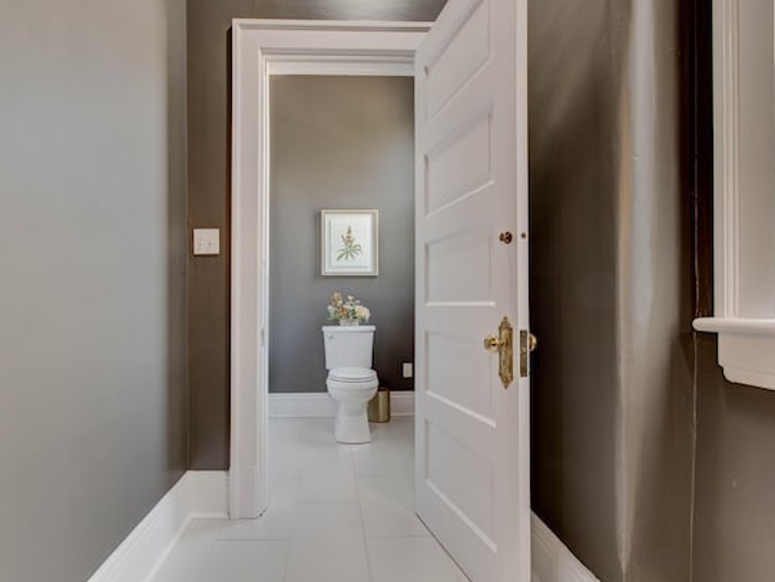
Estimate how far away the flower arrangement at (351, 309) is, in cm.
359.7
